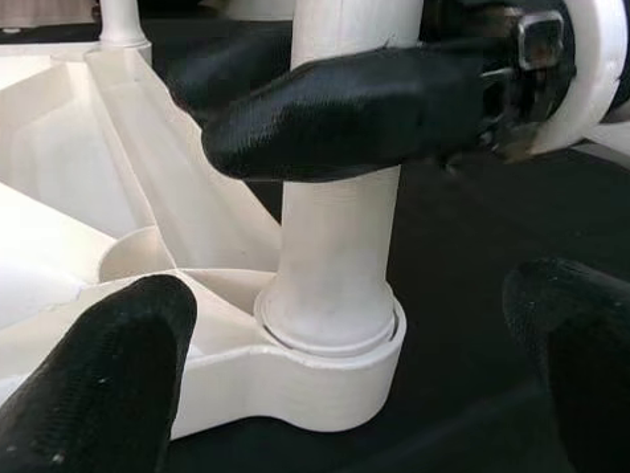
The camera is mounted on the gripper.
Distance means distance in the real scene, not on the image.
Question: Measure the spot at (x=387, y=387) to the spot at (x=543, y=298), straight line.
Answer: About 5.7 inches.

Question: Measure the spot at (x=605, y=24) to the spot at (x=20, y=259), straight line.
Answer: About 10.5 inches.

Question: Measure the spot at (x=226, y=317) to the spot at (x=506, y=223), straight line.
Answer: About 9.4 inches.

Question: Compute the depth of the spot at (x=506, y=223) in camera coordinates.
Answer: About 14.9 inches.

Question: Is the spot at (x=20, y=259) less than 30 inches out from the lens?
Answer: Yes.

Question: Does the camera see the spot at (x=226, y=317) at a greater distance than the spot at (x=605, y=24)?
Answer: Yes.

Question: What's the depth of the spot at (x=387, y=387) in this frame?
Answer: About 8.7 inches.

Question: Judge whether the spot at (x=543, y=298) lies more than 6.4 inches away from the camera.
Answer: No.

